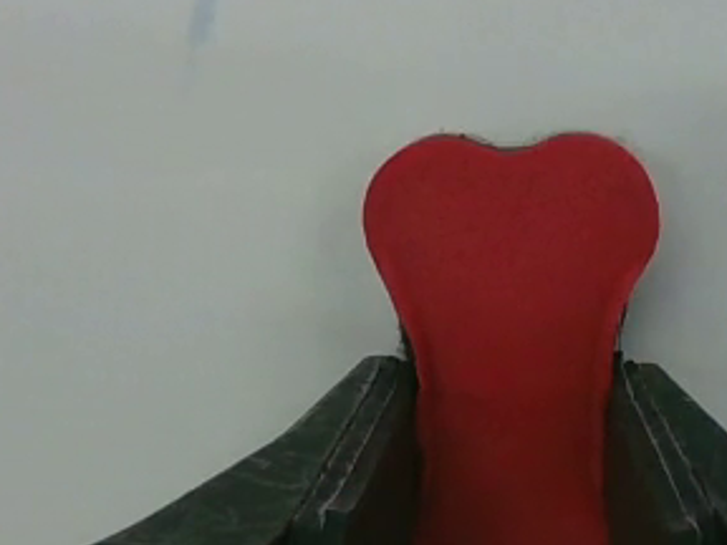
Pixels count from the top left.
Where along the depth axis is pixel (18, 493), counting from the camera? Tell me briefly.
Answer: Estimated at 165mm.
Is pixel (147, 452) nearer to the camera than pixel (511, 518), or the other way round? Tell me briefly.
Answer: Pixel (511, 518) is nearer.
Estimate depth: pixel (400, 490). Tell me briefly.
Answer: Roughly 124mm from the viewpoint.
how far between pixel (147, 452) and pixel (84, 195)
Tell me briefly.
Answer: ~41mm
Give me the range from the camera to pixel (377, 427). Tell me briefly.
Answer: 116mm from the camera.
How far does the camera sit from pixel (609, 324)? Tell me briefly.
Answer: Roughly 125mm.
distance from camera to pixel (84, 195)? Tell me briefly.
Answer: Roughly 161mm from the viewpoint.
